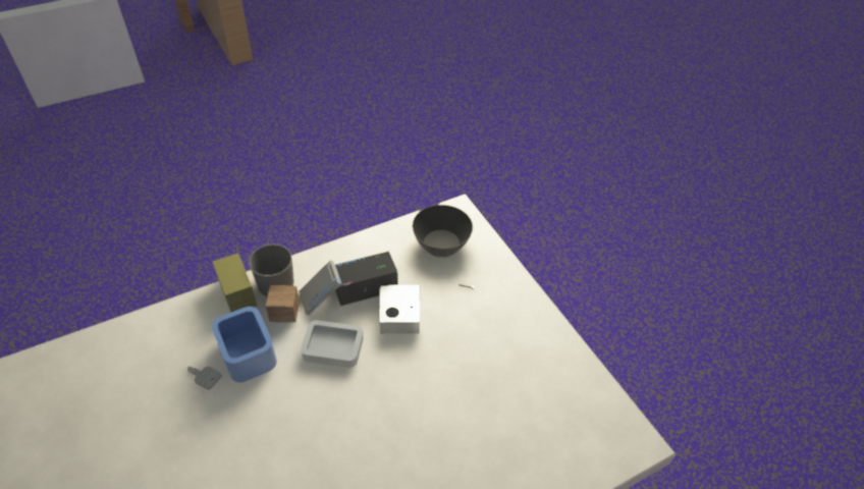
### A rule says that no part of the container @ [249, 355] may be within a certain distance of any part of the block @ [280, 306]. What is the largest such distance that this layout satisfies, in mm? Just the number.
14

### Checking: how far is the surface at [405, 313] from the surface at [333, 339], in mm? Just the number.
103

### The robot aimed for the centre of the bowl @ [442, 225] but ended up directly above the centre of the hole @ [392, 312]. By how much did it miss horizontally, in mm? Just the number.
169

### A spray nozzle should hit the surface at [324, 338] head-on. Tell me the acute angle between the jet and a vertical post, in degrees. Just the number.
0

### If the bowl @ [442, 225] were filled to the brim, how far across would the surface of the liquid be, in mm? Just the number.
91

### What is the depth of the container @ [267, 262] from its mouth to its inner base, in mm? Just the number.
49

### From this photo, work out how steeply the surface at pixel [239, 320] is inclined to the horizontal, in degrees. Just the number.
89

